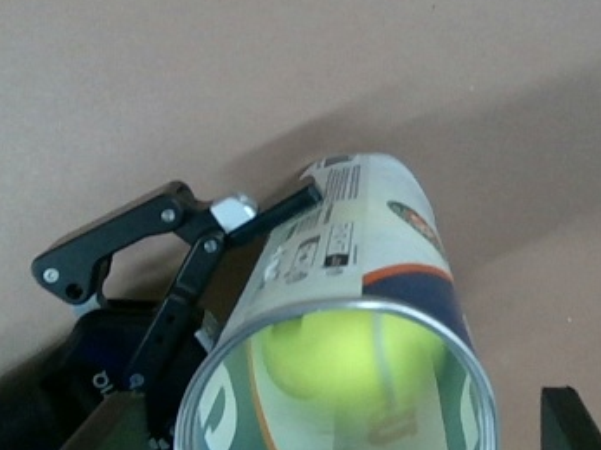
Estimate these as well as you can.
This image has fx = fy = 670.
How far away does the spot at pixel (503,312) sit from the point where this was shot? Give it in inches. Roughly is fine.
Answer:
14 in
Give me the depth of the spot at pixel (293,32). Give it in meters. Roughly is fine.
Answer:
0.33 m
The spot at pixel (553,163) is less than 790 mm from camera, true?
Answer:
yes
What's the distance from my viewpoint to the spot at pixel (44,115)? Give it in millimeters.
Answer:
355 mm
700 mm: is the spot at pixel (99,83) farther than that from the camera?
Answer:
no
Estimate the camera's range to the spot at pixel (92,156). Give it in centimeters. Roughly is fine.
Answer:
36 cm
